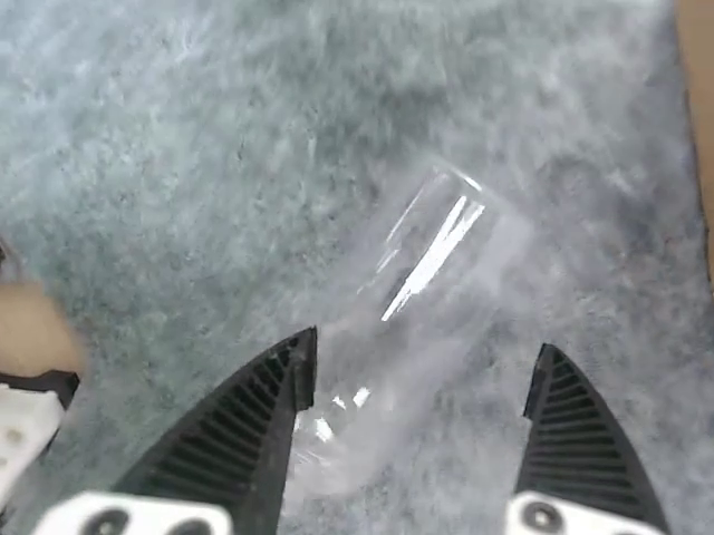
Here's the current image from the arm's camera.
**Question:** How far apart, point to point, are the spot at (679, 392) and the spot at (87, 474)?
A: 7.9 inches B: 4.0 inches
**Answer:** A: 7.9 inches

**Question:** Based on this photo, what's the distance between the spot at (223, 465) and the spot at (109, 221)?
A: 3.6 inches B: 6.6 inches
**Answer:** A: 3.6 inches

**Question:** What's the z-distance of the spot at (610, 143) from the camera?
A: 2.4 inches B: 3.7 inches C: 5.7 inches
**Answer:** C: 5.7 inches

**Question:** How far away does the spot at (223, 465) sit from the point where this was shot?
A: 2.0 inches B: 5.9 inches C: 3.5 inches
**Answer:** C: 3.5 inches

